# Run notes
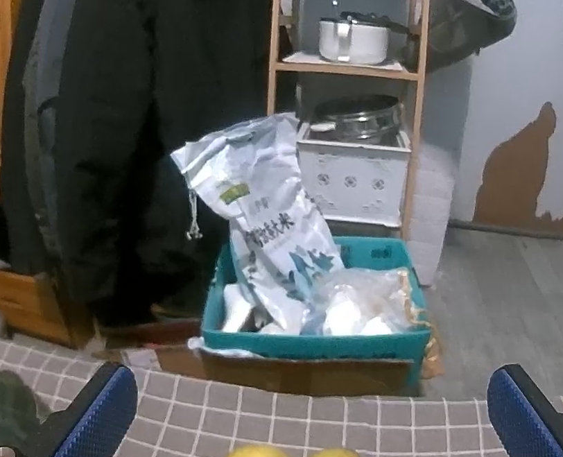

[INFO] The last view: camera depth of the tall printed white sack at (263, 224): 69.0 centimetres
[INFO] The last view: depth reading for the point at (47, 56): 61.9 centimetres
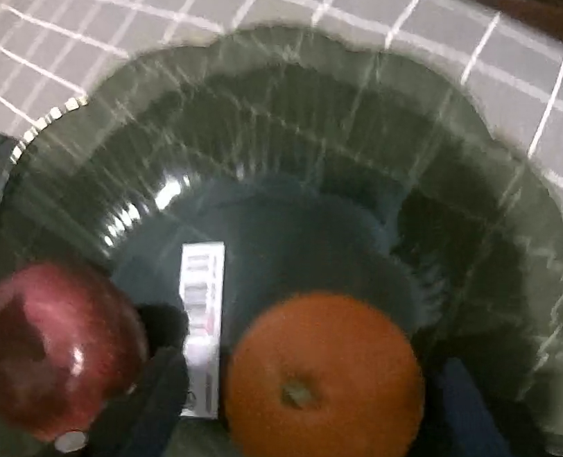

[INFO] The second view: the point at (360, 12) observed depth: 19.3 centimetres
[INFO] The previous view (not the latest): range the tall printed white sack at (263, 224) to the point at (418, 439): 40.5 centimetres
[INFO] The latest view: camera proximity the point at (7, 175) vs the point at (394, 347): The point at (394, 347)
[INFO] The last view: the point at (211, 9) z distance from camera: 21.8 centimetres
